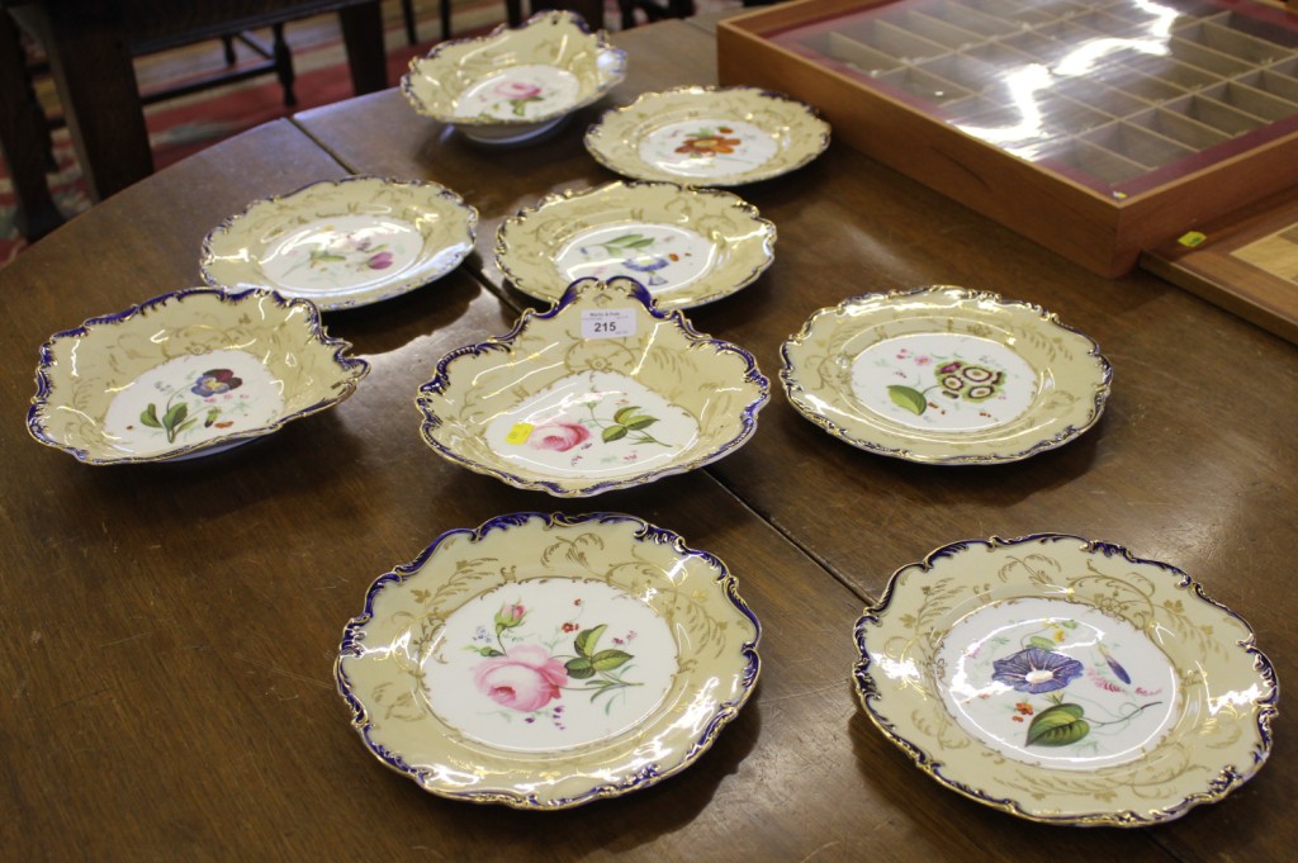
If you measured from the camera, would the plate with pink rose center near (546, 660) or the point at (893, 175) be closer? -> The plate with pink rose center near (546, 660).
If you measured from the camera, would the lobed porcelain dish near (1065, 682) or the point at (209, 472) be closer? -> The lobed porcelain dish near (1065, 682).
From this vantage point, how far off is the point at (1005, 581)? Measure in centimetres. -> Roughly 108.6 centimetres.
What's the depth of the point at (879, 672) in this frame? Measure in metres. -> Roughly 1.033 metres.
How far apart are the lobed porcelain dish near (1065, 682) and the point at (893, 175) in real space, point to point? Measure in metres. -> Roughly 0.633 metres.
